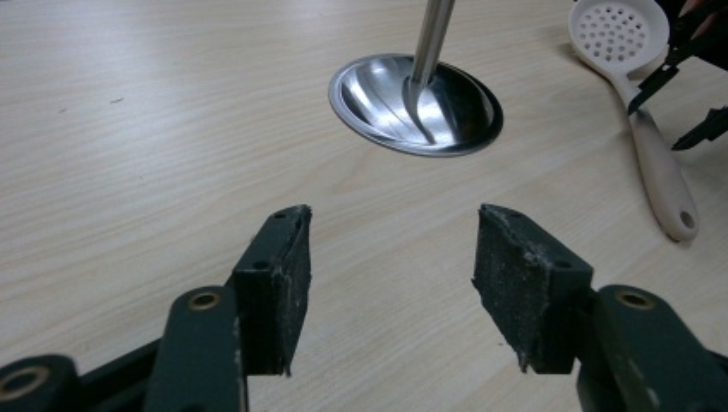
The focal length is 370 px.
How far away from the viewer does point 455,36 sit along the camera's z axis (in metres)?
0.413

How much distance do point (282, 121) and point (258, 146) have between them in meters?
0.034

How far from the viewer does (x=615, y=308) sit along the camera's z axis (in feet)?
0.207

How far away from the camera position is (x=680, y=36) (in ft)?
0.920

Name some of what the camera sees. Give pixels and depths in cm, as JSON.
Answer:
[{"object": "skimmer", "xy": [620, 28], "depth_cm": 38.8}]

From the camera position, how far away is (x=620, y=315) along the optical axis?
0.062 m

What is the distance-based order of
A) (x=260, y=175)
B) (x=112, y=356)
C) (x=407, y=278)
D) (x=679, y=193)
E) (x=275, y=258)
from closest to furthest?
(x=275, y=258)
(x=112, y=356)
(x=407, y=278)
(x=260, y=175)
(x=679, y=193)

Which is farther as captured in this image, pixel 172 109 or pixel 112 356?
pixel 172 109

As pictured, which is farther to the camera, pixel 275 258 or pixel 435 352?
pixel 435 352

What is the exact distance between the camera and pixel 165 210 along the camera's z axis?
20.7 cm

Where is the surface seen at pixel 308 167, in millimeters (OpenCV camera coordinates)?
(-37, -26, 244)

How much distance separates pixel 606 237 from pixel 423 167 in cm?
12.6

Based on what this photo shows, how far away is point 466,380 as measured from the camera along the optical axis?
0.167 meters

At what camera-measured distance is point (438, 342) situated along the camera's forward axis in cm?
17.7

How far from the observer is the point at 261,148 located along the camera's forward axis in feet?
0.823

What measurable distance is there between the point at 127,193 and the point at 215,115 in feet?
0.279

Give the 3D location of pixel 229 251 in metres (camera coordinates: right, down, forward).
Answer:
(-0.071, 0.024, 0.195)

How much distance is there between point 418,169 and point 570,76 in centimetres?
24.4
